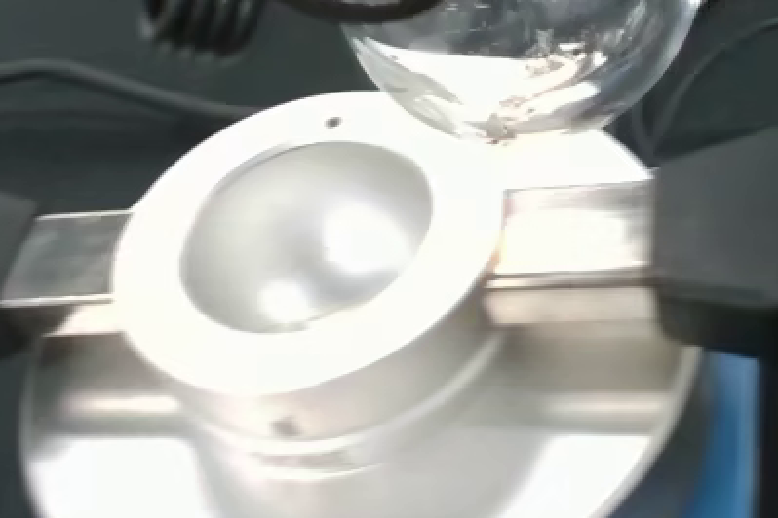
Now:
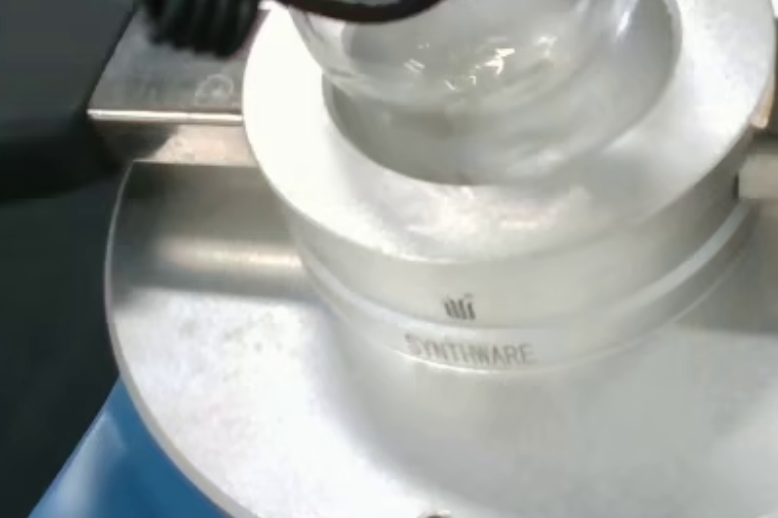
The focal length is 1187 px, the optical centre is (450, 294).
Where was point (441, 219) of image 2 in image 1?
[263, 359]
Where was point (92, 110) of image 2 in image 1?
[0, 300]
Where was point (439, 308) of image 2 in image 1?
[270, 429]
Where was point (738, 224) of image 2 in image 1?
[496, 345]
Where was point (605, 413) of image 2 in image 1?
[408, 499]
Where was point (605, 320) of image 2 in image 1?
[400, 426]
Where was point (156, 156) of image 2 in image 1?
[57, 331]
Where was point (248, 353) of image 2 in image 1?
[136, 480]
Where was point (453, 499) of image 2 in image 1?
out of view
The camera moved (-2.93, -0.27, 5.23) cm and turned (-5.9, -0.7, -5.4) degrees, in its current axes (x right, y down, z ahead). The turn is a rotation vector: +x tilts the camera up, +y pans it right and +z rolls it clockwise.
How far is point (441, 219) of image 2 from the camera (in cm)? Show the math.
Same point in image 1: (263, 359)
Lens distortion: small
With the camera's turn undone = (263, 359) rotated by (5.9, 0.7, 5.4) degrees = (278, 220)
Parallax in x = 278 - 441 = -163 px
Pixels from centre = 278 - 450 = -172 px
Depth = (focal length * move right - pixels from centre * move ahead) / parallax = (1187 * (-2.93) - (-172) * 5.23) / (-163) = (-3477.91 - (-899.56)) / (-163) = -2578.35 / (-163) = 15.8 cm
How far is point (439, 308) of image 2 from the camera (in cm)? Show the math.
Same point in image 1: (270, 429)
Lens distortion: small
With the camera's turn undone = (270, 429) rotated by (5.9, 0.7, 5.4) degrees = (280, 290)
Parallax in x = 280 - 439 = -159 px
Pixels from centre = 280 - 450 = -170 px
Depth = (focal length * move right - pixels from centre * move ahead) / parallax = (1187 * (-2.93) - (-170) * 5.23) / (-159) = (-3477.91 - (-889.1)) / (-159) = -2588.81 / (-159) = 16.3 cm
